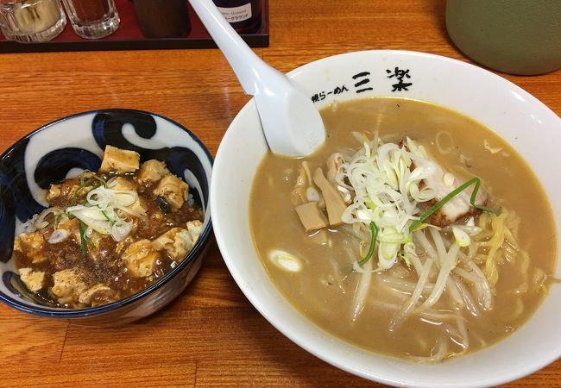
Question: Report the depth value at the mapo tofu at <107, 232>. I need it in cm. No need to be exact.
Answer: The mapo tofu at <107, 232> sits about 41 cm away.

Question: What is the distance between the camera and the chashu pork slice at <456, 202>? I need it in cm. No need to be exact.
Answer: Estimated at 40 cm.

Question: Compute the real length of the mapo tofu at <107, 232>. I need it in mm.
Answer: around 115 mm

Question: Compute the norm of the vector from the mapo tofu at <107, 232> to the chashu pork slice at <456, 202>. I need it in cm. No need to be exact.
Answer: It comes to 21 cm.

